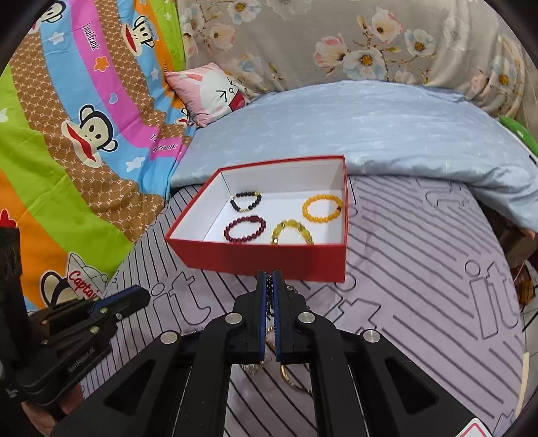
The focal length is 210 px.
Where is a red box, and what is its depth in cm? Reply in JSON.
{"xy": [284, 182], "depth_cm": 36.2}
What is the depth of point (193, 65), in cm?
81.3
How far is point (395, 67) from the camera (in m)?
0.66
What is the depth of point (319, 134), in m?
0.45
